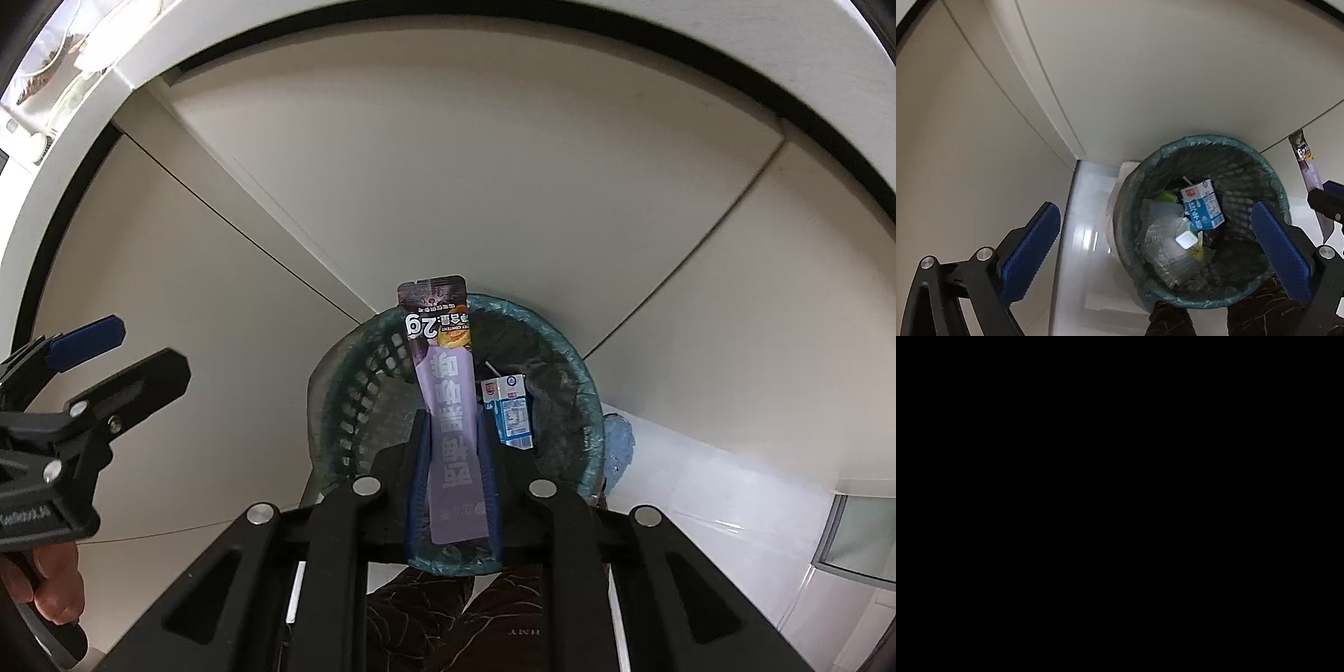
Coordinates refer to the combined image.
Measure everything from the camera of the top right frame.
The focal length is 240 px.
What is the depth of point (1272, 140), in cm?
37.2
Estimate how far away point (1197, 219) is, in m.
0.51
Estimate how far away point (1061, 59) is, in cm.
25.8
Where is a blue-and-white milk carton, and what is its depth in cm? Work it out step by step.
Pixel: (1201, 204)
Endpoints: (1184, 213), (1218, 201)
Apparent size = sqrt((1218 - 1184)**2 + (213 - 201)**2) = 36 px
Real size ~ 8.1 cm
Depth = focal length * real size / apparent size = 240 * 8.1 / 36 = 54.0 cm
